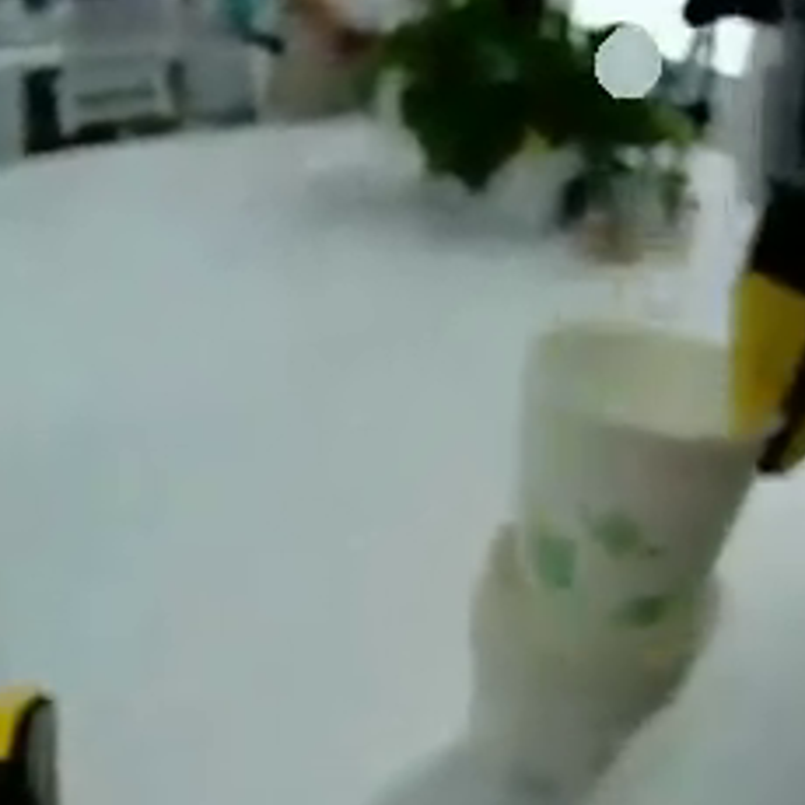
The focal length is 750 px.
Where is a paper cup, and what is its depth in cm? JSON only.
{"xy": [631, 460], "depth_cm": 16.3}
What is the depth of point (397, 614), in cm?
33.5
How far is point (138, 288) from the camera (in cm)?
61.4
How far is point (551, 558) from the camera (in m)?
0.19
